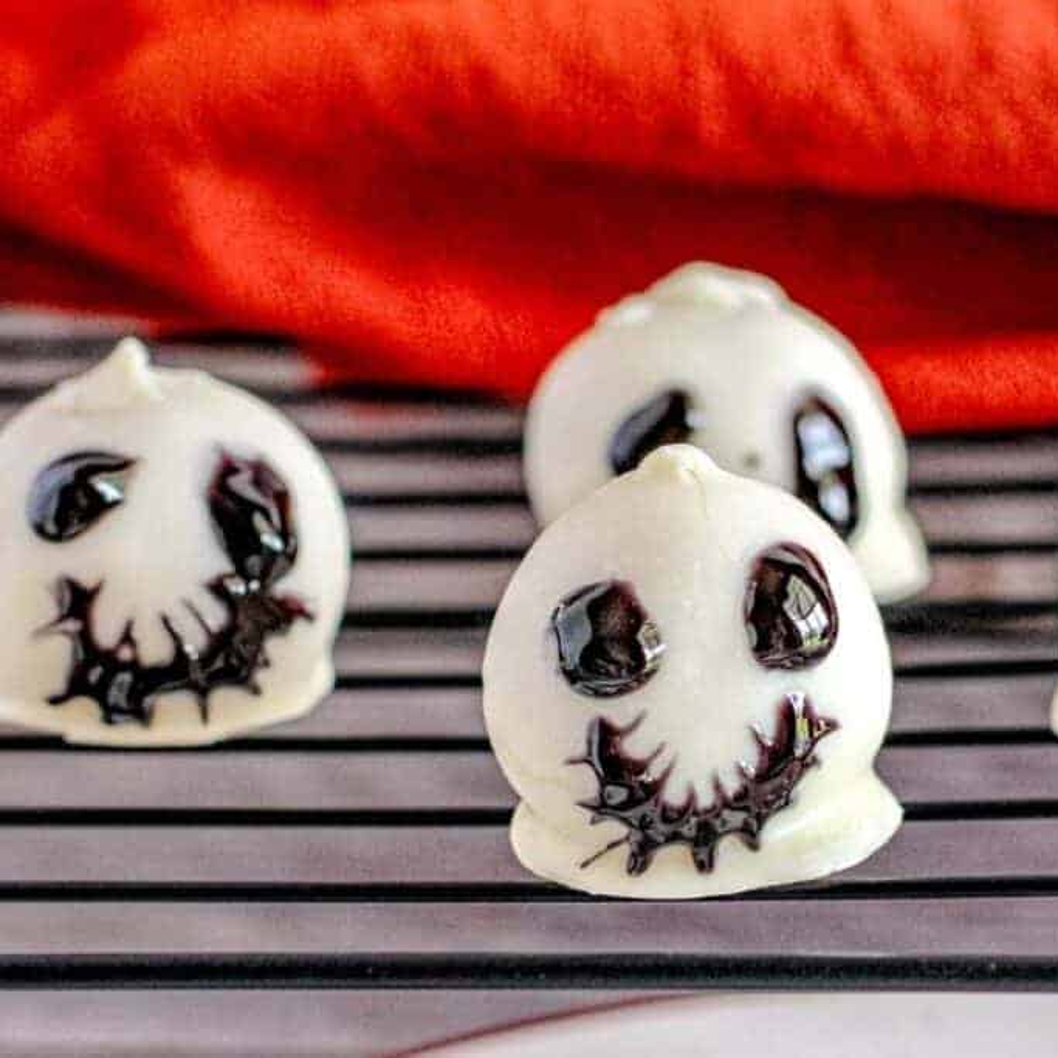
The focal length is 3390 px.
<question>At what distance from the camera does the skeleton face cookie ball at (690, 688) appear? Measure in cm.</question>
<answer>29.2</answer>
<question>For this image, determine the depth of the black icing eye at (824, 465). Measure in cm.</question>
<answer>33.9</answer>
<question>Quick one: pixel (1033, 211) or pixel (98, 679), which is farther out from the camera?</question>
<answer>pixel (1033, 211)</answer>
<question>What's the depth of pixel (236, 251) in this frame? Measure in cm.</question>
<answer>41.7</answer>
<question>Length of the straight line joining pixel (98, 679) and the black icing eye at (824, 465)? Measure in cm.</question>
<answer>7.5</answer>
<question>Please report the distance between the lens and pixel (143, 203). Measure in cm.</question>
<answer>41.9</answer>
